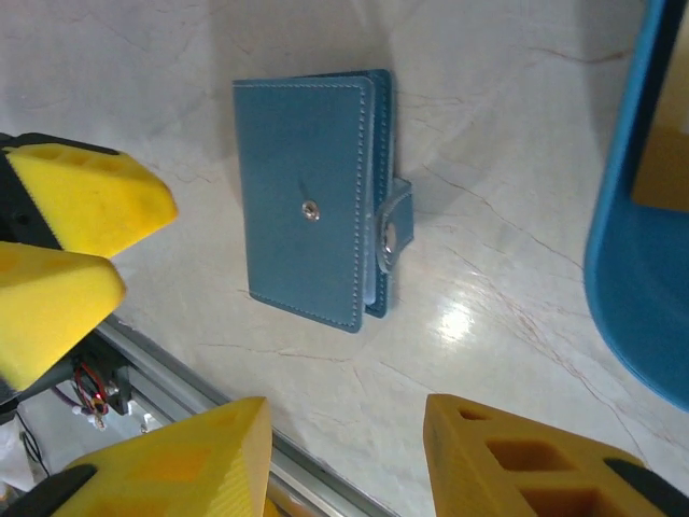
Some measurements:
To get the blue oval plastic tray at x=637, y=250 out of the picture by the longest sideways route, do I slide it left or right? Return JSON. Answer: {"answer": "left"}
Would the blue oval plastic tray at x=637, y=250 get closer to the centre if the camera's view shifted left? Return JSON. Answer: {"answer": "no"}
